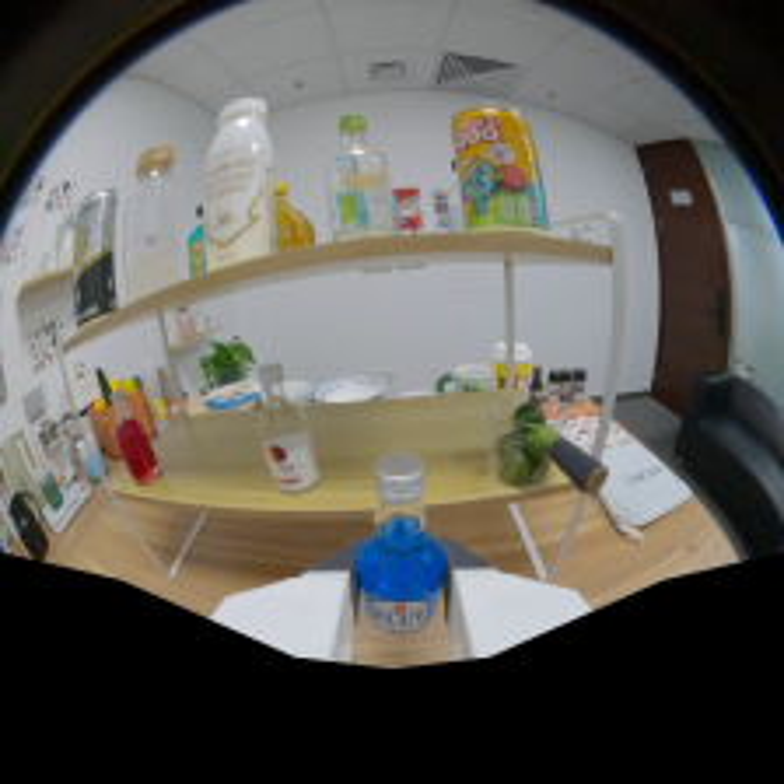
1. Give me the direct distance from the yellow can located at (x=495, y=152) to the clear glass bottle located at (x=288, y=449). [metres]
0.234 m.
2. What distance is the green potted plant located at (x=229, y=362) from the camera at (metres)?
1.316 m.
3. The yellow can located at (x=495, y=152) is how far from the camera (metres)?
0.124 m.
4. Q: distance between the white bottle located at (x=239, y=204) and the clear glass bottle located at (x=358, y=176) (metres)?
0.076 m.
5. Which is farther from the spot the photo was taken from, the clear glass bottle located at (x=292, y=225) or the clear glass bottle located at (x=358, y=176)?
The clear glass bottle located at (x=292, y=225).
